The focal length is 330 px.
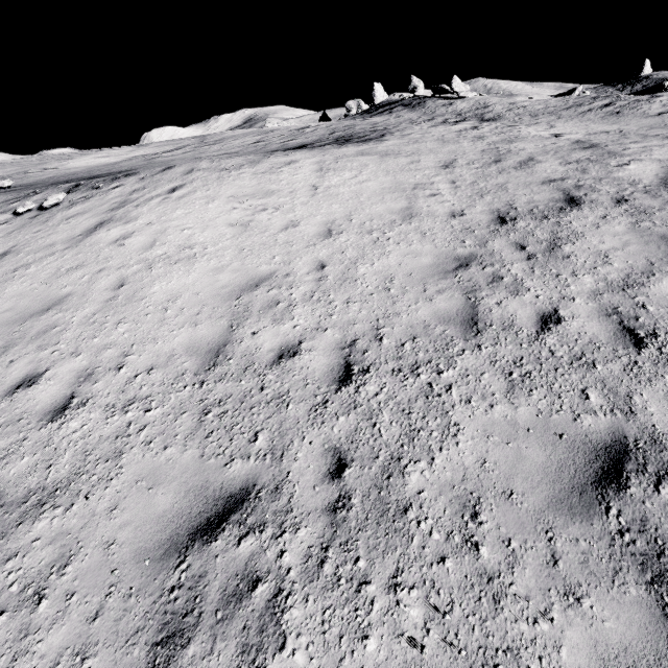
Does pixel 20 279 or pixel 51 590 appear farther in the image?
pixel 20 279

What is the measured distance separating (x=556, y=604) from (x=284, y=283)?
224 inches

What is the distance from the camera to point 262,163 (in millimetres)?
11094

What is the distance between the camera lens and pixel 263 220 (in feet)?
28.0

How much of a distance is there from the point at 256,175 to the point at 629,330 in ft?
32.8

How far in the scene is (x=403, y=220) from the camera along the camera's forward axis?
809 centimetres

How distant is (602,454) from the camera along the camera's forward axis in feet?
11.7

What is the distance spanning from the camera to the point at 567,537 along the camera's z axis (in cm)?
304

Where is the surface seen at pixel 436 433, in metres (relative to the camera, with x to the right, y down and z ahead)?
(1.22, 1.18, 3.96)

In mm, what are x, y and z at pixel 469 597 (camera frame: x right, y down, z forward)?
(1141, 2225, 2820)

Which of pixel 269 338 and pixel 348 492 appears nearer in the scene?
pixel 348 492

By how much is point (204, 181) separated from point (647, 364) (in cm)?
1107

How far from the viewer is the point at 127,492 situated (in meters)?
3.85

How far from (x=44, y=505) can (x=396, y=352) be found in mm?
4731

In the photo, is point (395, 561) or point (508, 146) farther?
point (508, 146)

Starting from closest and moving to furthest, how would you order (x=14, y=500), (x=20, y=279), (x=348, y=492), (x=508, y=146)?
(x=348, y=492)
(x=14, y=500)
(x=20, y=279)
(x=508, y=146)

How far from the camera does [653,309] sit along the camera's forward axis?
513 centimetres

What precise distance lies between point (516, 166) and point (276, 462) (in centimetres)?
1192

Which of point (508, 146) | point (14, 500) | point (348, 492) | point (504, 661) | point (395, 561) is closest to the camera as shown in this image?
point (504, 661)

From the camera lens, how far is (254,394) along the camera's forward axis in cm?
471

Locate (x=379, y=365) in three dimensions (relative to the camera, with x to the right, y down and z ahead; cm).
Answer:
(66, 46, 484)

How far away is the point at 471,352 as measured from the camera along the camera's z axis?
4.84 metres

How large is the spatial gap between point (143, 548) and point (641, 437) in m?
5.39
